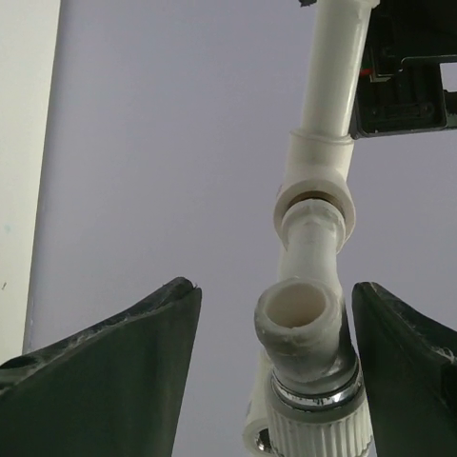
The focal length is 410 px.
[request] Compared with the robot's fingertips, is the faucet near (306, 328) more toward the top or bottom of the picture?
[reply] bottom
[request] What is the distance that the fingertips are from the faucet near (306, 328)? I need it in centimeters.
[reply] 5.0 cm
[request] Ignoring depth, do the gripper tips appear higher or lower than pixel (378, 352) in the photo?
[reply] higher
